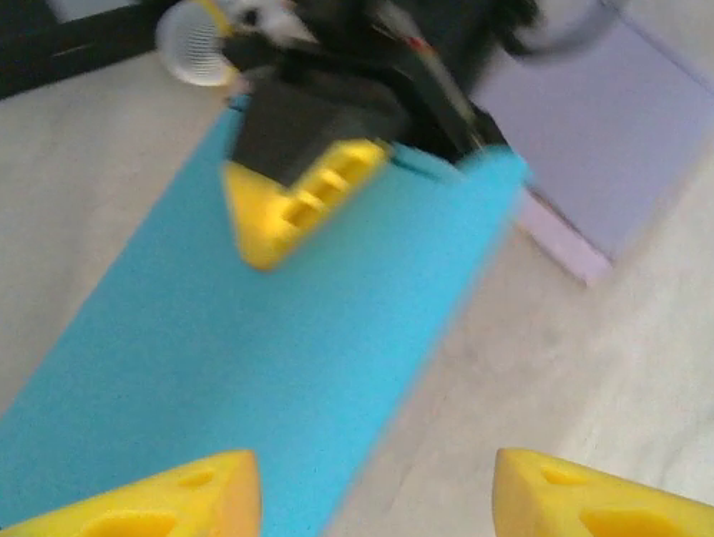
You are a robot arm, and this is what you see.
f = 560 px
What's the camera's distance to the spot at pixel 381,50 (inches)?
I'd say 7.2 inches.
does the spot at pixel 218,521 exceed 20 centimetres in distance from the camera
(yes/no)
no
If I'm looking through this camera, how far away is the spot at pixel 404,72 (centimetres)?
I'd say 17.9 centimetres.
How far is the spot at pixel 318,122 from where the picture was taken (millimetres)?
184 millimetres or so.
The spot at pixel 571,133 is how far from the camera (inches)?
Close to 14.2 inches.
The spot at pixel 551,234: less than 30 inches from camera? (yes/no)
yes
